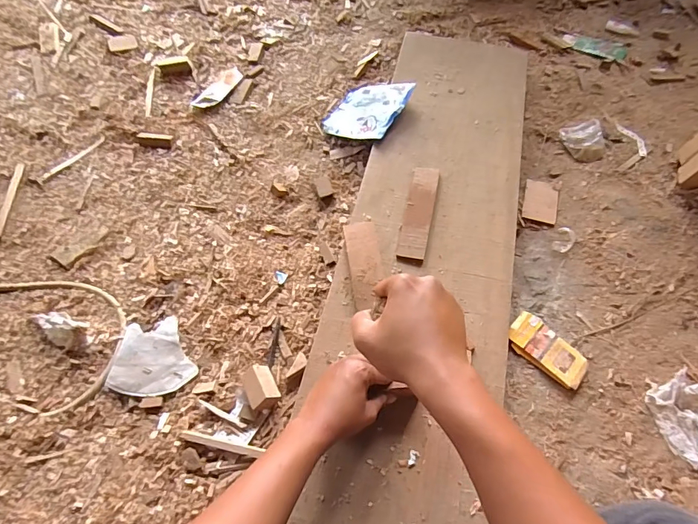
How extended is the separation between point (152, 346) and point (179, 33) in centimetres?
79.9

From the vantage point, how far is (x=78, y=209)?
0.835 meters

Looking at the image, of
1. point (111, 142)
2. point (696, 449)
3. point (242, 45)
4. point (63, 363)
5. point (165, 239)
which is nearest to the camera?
point (696, 449)

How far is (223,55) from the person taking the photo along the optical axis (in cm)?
103.8

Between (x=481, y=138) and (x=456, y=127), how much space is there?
5.3 centimetres

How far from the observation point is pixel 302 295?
2.341 feet

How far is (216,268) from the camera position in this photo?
0.756m

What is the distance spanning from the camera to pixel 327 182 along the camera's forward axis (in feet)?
2.748

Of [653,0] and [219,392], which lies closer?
[219,392]

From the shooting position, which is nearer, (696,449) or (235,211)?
(696,449)

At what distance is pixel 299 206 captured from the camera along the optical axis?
82.1 centimetres

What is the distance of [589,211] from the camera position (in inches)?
29.69

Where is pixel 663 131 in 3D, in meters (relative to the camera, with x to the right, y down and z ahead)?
(0.668, -0.278, 0.840)

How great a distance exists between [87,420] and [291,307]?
0.318 meters

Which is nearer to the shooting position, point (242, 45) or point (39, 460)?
point (39, 460)

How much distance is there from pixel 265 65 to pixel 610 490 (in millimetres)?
1052

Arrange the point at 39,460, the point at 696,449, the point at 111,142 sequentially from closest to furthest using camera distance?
the point at 696,449 → the point at 39,460 → the point at 111,142

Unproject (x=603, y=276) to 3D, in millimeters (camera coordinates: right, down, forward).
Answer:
(435, 25, 688)

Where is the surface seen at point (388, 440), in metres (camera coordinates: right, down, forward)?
(0.054, 0.235, 0.561)

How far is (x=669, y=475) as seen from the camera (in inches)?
21.42

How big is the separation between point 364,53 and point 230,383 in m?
0.781

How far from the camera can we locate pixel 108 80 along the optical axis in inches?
39.56

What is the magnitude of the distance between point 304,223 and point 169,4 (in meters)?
0.781
